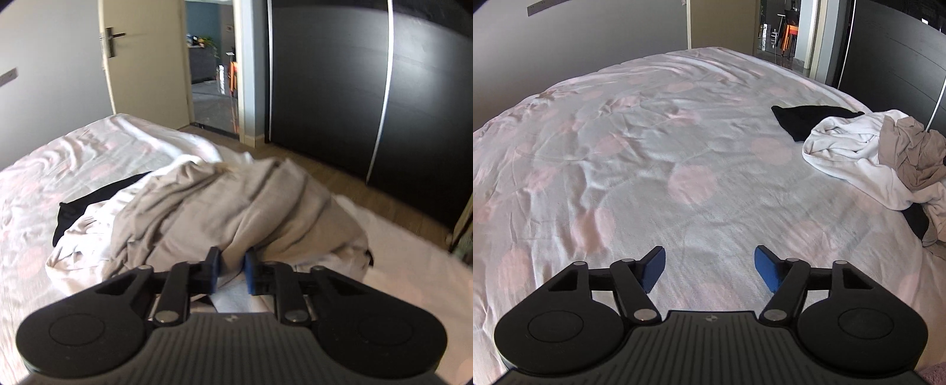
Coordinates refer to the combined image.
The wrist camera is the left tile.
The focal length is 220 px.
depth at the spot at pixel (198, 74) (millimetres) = 4325
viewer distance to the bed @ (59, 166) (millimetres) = 534
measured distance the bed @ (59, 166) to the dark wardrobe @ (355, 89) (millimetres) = 1355
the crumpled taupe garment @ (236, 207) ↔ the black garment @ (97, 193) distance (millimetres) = 351
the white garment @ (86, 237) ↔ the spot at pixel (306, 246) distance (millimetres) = 300
